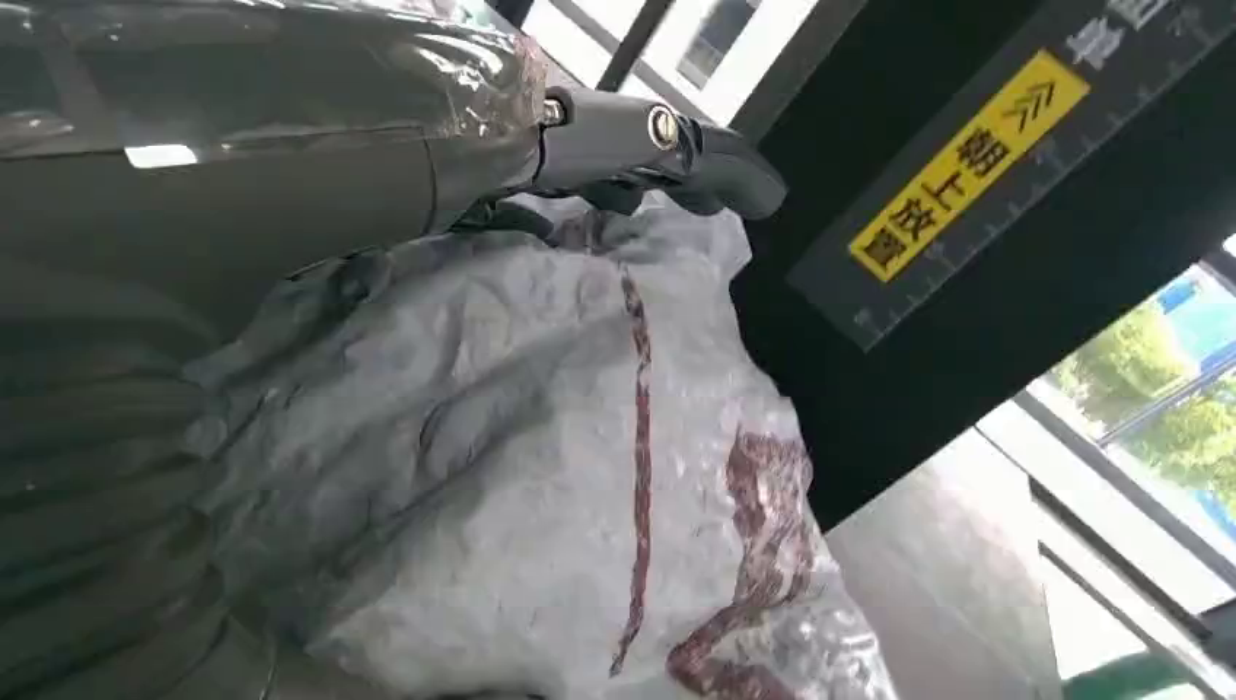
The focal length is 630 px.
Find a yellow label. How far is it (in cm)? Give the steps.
Location: (1044, 91)
Endpoints: (946, 146), (987, 187)
Apparent size = √((987 - 946)² + (187 - 146)²) = 58 px
True size ≈ 2.1 cm
Depth = focal length · true size / apparent size = 630 · 2.1 / 58 = 22.8 cm
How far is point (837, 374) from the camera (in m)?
0.273
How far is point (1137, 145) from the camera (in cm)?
20.3
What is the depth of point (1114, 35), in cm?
19.7
